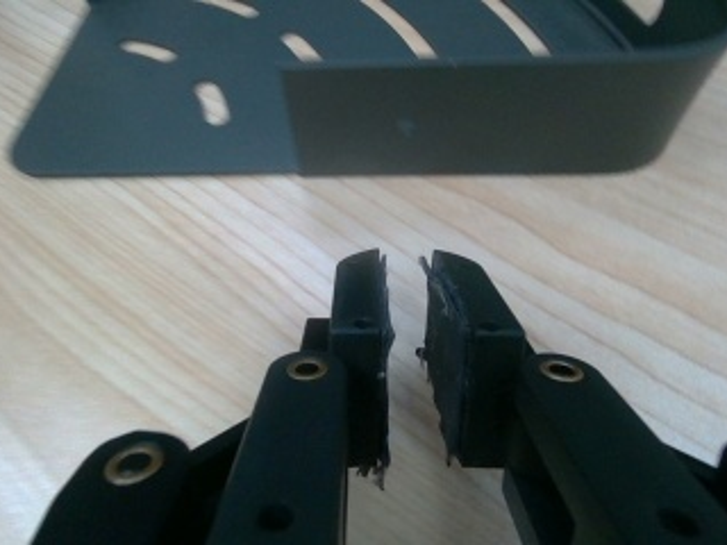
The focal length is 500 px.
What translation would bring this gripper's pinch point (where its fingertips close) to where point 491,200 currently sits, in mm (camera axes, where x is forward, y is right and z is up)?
(36, 31, 28)

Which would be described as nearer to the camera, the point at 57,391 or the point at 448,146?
the point at 57,391

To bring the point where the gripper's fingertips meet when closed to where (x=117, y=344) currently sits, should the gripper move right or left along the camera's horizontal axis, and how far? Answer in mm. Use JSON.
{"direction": "left", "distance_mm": 72}

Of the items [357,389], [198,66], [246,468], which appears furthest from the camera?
[198,66]

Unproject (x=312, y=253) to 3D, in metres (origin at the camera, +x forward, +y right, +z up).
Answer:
(0.141, -0.015, 0.006)

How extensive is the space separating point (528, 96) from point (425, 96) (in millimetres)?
26

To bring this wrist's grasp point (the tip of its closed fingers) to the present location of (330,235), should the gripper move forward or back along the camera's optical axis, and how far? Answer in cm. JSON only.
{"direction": "forward", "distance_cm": 3.1}

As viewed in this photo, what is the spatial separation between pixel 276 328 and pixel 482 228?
0.065 meters

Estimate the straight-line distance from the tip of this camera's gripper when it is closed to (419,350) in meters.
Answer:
0.015

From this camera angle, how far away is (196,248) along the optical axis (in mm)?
143

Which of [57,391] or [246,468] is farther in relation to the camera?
[57,391]

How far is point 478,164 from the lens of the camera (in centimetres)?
14.9

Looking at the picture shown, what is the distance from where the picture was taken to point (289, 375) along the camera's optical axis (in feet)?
0.226

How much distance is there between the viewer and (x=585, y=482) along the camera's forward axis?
0.170 feet

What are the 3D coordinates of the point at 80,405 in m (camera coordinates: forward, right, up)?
(0.120, -0.070, -0.033)

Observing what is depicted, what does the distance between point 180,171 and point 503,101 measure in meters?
0.100

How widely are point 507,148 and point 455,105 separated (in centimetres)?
2.3

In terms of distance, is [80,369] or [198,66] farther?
[198,66]

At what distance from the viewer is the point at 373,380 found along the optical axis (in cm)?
7.6

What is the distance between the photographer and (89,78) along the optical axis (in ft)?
0.605

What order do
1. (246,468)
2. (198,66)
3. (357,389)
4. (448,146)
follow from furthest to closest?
(198,66) → (448,146) → (357,389) → (246,468)

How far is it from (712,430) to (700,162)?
0.086 m

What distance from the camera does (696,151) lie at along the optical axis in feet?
0.512

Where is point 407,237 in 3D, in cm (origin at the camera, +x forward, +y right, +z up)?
(14.3, 1.3, 1.0)

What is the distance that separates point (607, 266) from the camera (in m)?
0.135

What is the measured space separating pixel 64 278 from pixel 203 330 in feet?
0.153

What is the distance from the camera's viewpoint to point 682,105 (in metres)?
0.134
